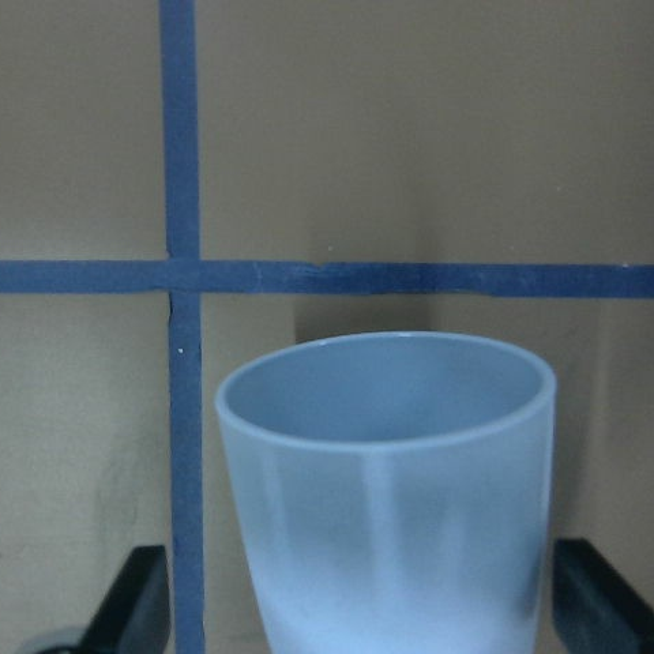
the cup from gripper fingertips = 0.049 meters
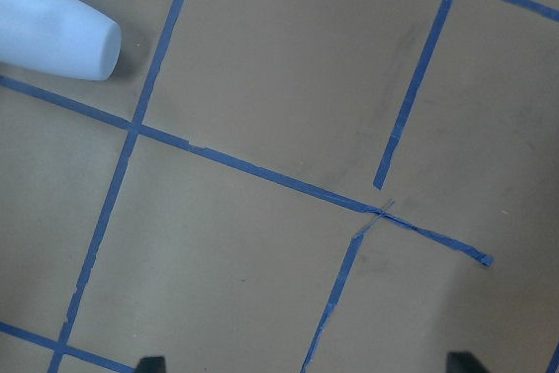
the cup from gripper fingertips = 0.369 meters
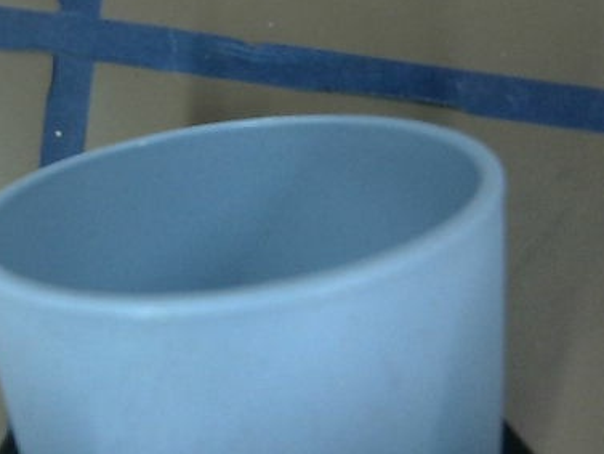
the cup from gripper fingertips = 0.074 meters
